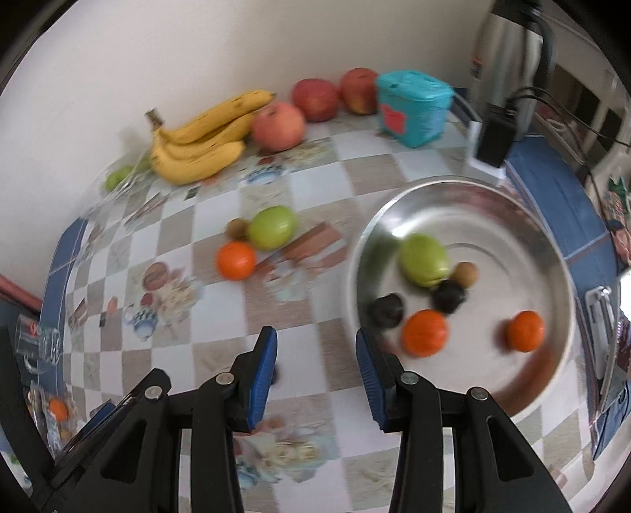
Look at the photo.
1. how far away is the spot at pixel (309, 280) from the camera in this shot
0.223 m from the camera.
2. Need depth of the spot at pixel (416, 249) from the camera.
It's 0.182 m away.
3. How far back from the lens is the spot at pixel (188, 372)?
Maybe 0.207 m.
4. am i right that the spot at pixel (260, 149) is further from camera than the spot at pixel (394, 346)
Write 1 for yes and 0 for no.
1
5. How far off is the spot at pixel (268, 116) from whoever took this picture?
0.267 m.
